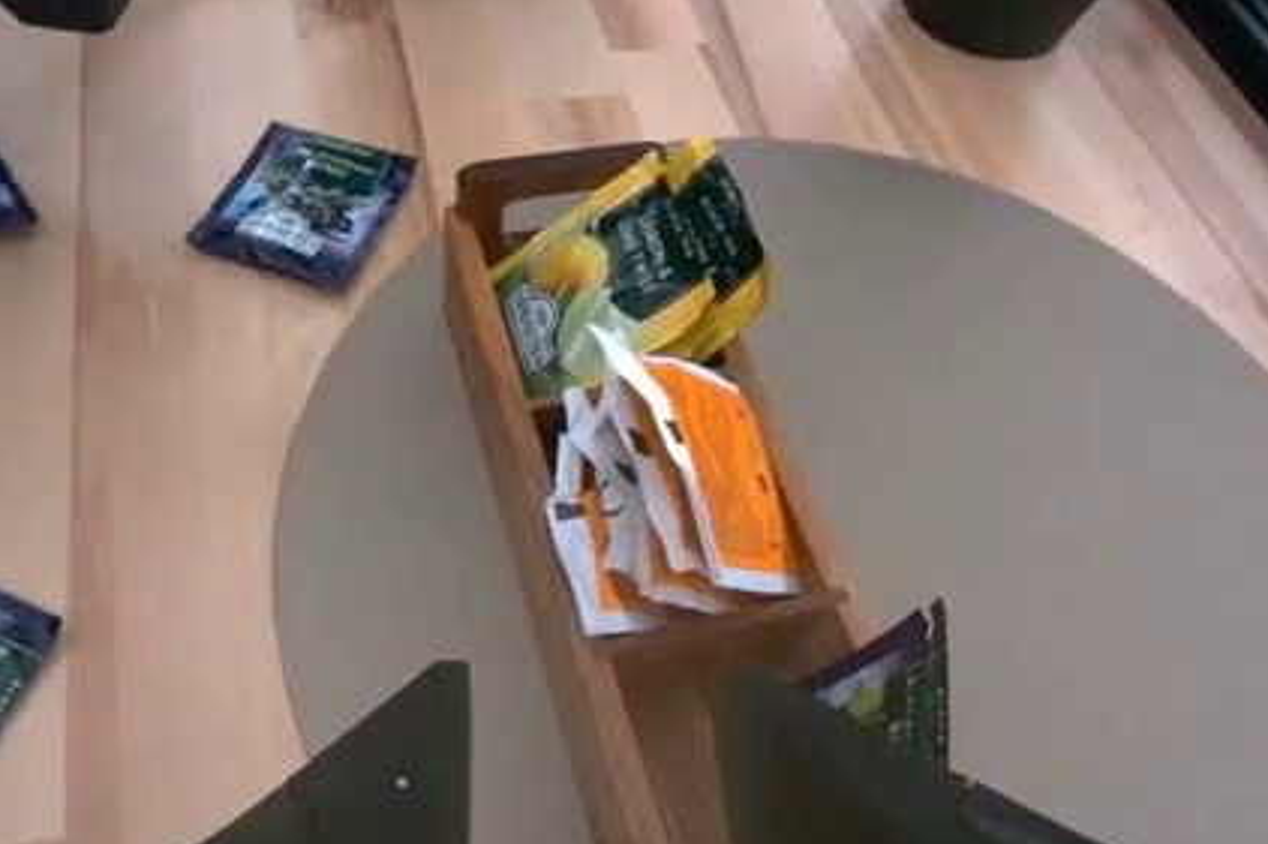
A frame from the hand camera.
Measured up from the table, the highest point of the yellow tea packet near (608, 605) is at 60 mm.
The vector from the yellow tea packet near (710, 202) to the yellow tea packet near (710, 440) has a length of 90 mm.
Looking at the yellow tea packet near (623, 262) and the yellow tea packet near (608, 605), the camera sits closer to the yellow tea packet near (608, 605).
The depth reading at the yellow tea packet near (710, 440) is 250 mm.
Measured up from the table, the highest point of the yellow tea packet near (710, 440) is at 105 mm.
